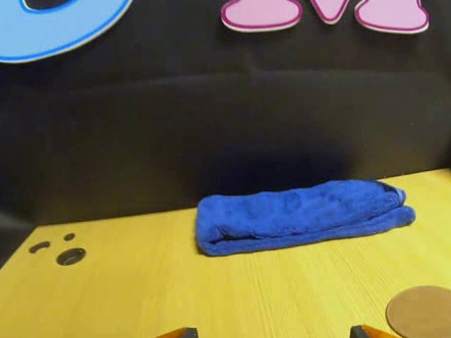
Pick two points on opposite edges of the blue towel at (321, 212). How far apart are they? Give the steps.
Physical size ≈ 32.9 cm
Opposite edges: (195, 228), (404, 202)
Size in pixels = √((404 - 195)² + (228 - 202)²) = 211 px
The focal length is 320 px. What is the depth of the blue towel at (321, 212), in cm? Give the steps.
Depth = focal length × physical size / size in pixels = 320 × 32.9 / 211 = 49.9 cm
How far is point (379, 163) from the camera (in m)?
0.602
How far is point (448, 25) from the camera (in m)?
0.450
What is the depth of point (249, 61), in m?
0.448
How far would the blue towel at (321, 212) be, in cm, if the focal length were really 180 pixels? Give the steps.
Depth = focal length × physical size / size in pixels = 180 × 32.9 / 211 = 28.1 cm
